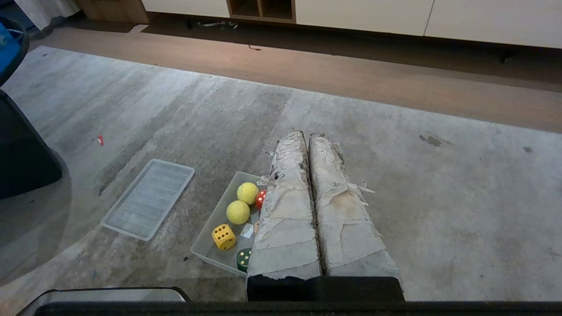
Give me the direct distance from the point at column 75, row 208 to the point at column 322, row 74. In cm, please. 108.3 cm
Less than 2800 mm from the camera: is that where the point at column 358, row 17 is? Yes
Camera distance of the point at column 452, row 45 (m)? 1.351 m
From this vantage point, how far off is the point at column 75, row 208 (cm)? 91.2 cm
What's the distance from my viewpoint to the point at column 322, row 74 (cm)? 129.0 cm
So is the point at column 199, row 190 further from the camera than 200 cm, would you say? No
